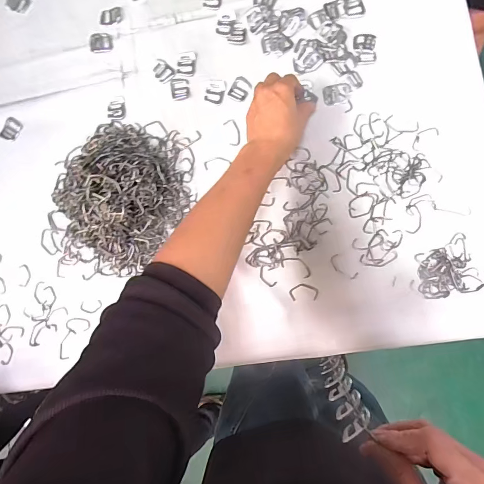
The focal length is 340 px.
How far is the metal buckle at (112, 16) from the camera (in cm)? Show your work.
Edge pixels: (100, 16), (123, 16)
Physical size ~ 3.4 cm
Size in pixels = 123 - 100 = 23 px
Depth = focal length * physical size / size in pixels = 340 * 3.4 / 23 = 50.3 cm
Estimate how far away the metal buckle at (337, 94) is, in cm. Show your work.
Edge pixels: (322, 97), (351, 91)
Physical size ~ 3.9 cm
Size in pixels = sqrt((351 - 322)**2 + (97 - 91)**2) = 30 px
Depth = focal length * physical size / size in pixels = 340 * 3.9 / 30 = 44.2 cm
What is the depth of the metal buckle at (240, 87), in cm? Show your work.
Edge pixels: (245, 78), (233, 99)
Physical size ~ 3.4 cm
Size in pixels = sqrt((245 - 233)**2 + (99 - 78)**2) = 24 px
Depth = focal length * physical size / size in pixels = 340 * 3.4 / 24 = 48.2 cm
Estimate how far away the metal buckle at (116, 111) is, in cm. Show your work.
Edge pixels: (116, 100), (116, 119)
Physical size ~ 2.7 cm
Size in pixels = 119 - 100 = 19 px
Depth = focal length * physical size / size in pixels = 340 * 2.7 / 19 = 48.3 cm
